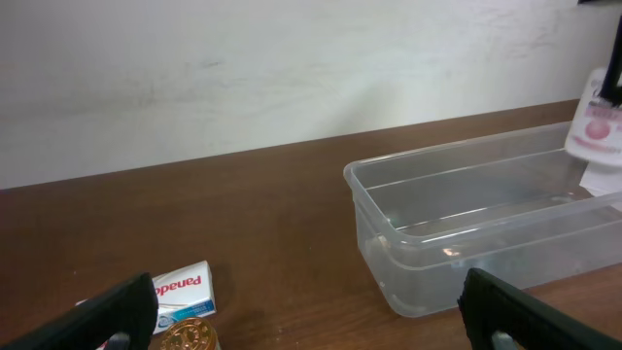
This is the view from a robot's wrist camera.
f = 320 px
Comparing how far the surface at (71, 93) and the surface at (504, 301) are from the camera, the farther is the surface at (71, 93).
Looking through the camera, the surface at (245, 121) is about 59.6 centimetres away.
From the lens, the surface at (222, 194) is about 48.6 centimetres away.
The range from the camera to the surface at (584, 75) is 69.8 centimetres.
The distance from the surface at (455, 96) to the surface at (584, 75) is 31.6 centimetres.
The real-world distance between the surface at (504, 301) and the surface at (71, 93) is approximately 64.8 centimetres.
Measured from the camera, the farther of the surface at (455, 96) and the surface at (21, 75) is the surface at (455, 96).
